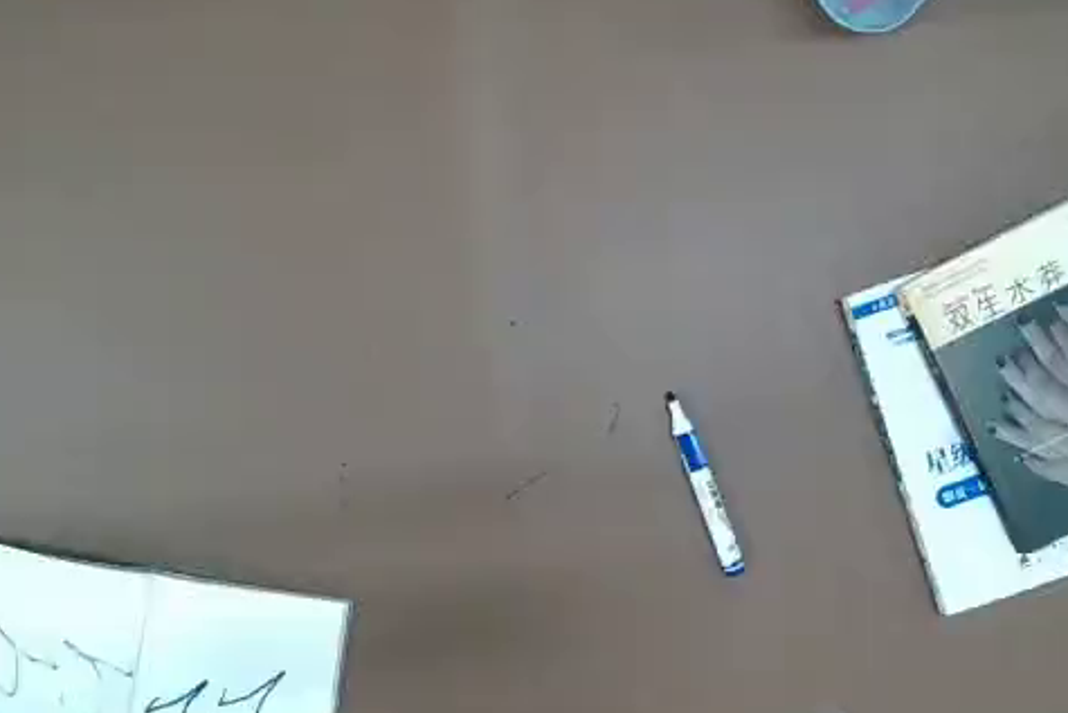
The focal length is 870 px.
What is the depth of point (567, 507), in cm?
62.0
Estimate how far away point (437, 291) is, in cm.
61.1
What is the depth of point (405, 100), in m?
0.605
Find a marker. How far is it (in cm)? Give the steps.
Location: (704, 486)
Endpoints: (670, 392), (736, 574)
Apparent span = √((736 - 670)² + (574 - 392)²) = 194 px
Real span ≈ 13.7 cm
Depth = focal length × real span / apparent span = 870 × 13.7 / 194 = 61.4 cm
